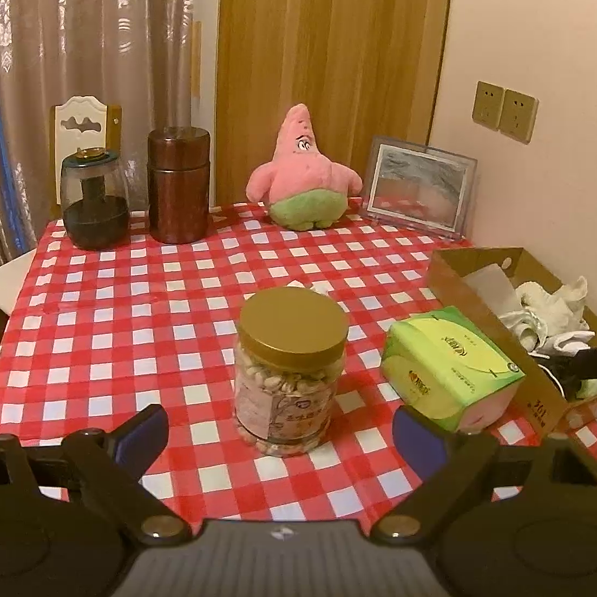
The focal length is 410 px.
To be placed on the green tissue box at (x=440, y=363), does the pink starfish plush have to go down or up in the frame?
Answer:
down
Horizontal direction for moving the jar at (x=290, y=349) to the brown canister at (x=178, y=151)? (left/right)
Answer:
left
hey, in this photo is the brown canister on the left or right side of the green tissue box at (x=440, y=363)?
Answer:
left
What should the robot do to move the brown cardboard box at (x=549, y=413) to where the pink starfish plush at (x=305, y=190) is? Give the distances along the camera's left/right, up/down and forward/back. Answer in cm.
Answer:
left 26.1 cm, up 33.2 cm, forward 32.7 cm
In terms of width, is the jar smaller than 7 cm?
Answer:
nope
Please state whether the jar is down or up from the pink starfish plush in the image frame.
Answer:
down
